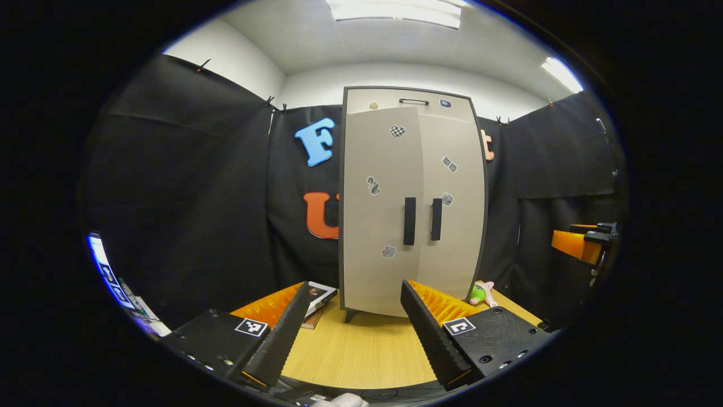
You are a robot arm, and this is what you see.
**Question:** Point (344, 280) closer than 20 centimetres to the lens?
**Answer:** no

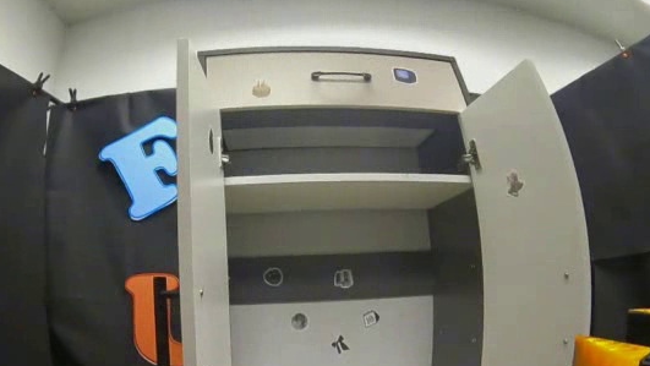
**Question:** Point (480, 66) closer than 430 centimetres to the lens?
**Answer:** yes

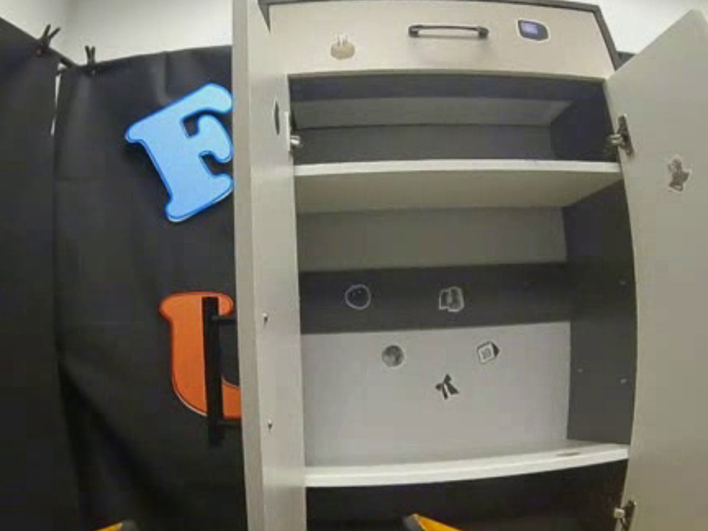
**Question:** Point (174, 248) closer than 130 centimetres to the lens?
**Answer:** yes

